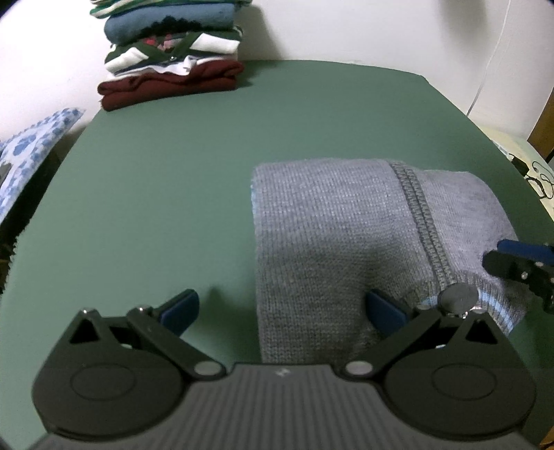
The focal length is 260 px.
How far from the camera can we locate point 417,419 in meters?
0.037

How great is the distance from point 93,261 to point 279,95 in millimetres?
352

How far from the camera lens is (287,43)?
49.4 cm

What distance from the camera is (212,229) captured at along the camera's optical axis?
21.7 cm

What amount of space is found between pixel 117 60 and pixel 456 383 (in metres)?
0.496

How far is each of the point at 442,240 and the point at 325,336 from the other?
0.111 metres

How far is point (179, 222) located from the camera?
0.719 feet

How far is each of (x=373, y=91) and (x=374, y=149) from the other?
216 mm

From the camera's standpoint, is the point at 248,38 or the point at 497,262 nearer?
the point at 497,262

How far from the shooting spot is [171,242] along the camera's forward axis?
0.206 meters

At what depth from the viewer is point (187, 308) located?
121 millimetres

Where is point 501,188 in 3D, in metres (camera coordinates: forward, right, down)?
(0.304, 0.348, -0.061)

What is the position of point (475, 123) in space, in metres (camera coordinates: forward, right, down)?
(0.734, 0.732, -0.399)

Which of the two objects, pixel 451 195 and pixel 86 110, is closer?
pixel 451 195

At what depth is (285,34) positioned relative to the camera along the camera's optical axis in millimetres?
473

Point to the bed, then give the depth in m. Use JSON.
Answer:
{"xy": [166, 180], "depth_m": 0.250}

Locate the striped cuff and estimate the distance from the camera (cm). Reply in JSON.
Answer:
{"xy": [499, 312], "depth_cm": 13.4}

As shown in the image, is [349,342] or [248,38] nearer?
[349,342]

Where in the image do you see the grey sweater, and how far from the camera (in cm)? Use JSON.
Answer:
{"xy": [350, 235], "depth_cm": 16.0}

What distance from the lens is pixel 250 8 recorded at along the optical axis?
405 mm
